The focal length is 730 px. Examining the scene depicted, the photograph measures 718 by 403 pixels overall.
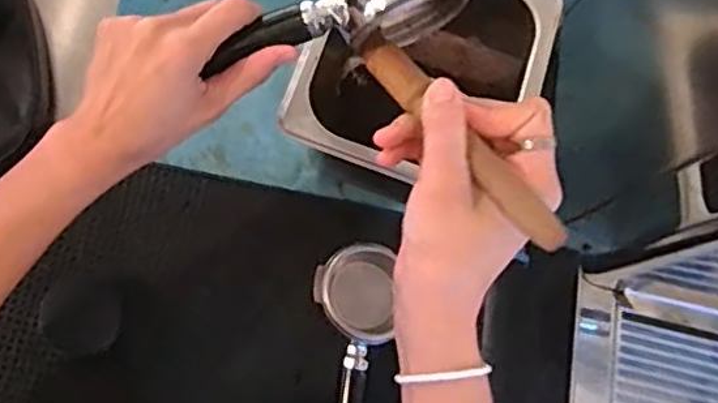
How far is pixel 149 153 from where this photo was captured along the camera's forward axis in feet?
1.394

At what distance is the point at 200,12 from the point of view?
1.323ft

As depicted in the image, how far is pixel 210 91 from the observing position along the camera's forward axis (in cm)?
42.0

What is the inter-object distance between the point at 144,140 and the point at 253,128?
21.3 cm

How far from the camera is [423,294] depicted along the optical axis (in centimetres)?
37.7

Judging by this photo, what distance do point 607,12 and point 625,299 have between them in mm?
287

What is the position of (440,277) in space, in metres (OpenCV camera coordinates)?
(0.037, 0.036, 0.374)

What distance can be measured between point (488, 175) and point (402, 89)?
6.8 cm

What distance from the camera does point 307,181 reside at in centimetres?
63.5

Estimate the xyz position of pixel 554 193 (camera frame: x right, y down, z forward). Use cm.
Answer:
(9.4, -0.6, 39.0)

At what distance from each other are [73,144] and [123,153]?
3.0 centimetres

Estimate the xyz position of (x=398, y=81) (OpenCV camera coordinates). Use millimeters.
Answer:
(20, -67, 403)

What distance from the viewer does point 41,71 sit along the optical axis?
571 mm

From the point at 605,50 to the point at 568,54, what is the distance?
0.096ft

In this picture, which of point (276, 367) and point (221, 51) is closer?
point (221, 51)

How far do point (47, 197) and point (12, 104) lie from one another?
0.192m

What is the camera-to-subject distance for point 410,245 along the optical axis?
380 mm

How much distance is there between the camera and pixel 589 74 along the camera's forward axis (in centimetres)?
67.6

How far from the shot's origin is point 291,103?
487 mm
